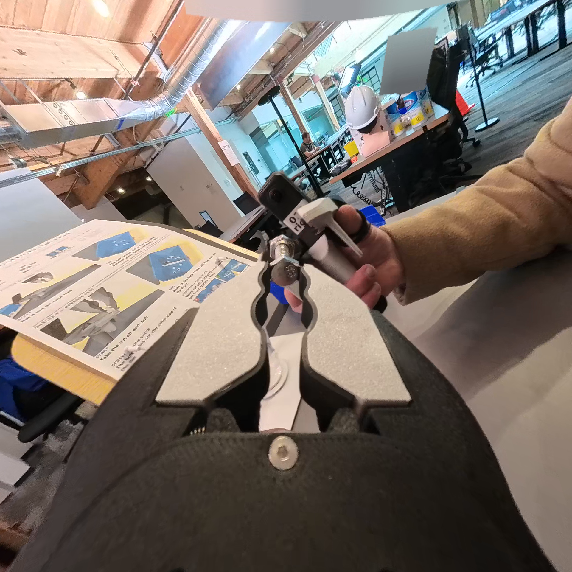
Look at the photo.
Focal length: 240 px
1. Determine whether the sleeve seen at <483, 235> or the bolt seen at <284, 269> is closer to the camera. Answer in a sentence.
When the sleeve seen at <483, 235> and the bolt seen at <284, 269> are compared by distance to the camera, the closer is the bolt.
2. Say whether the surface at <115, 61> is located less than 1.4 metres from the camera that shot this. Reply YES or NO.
NO
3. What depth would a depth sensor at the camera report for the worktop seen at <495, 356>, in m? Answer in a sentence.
The range from the camera to the worktop seen at <495, 356> is 0.282 metres.
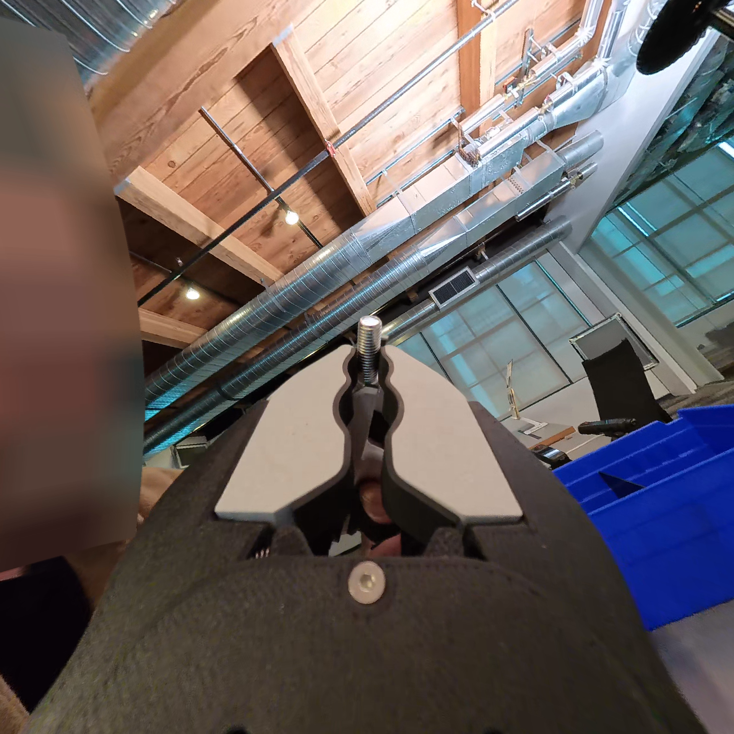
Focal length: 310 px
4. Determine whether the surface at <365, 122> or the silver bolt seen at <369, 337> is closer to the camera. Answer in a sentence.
When the surface at <365, 122> and the silver bolt seen at <369, 337> are compared by distance to the camera, the closer is the silver bolt seen at <369, 337>.
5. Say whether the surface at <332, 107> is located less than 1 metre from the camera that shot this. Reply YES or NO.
NO
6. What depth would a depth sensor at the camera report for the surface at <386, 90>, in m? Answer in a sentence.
The range from the camera to the surface at <386, 90> is 2.417 metres.
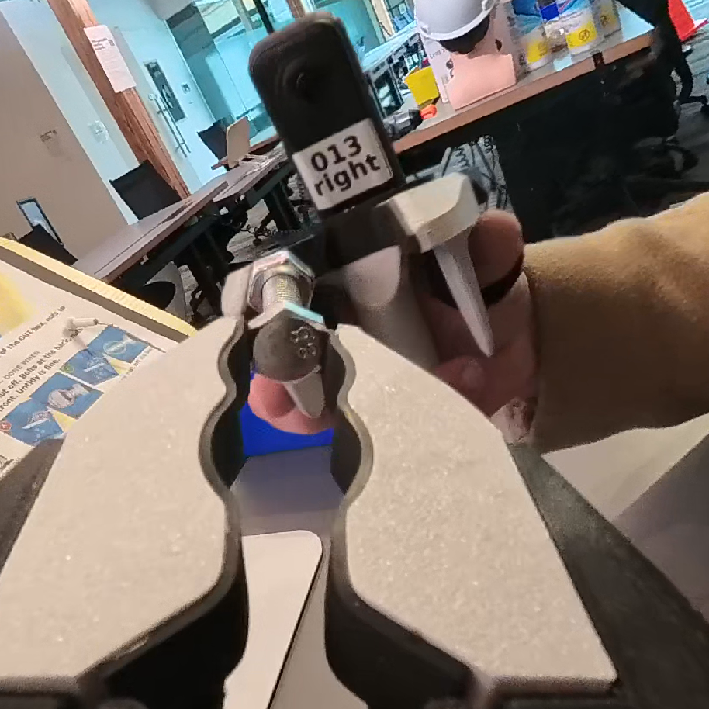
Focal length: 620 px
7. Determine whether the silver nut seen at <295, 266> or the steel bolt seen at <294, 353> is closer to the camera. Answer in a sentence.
When the silver nut seen at <295, 266> and the steel bolt seen at <294, 353> are compared by distance to the camera, the closer is the steel bolt.
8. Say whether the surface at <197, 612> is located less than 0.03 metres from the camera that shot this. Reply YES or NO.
NO
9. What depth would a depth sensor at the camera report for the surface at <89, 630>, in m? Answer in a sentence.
The range from the camera to the surface at <89, 630> is 0.063 metres.
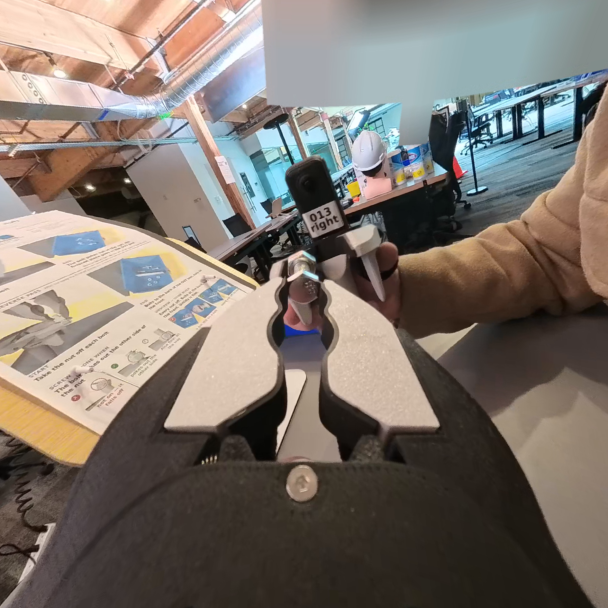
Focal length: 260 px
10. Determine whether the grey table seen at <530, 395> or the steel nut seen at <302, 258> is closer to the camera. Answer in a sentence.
When the grey table seen at <530, 395> and the steel nut seen at <302, 258> are compared by distance to the camera, the closer is the steel nut.
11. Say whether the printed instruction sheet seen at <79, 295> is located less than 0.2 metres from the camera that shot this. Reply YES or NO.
NO
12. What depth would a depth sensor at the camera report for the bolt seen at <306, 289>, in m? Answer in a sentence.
The range from the camera to the bolt seen at <306, 289> is 0.137 metres.
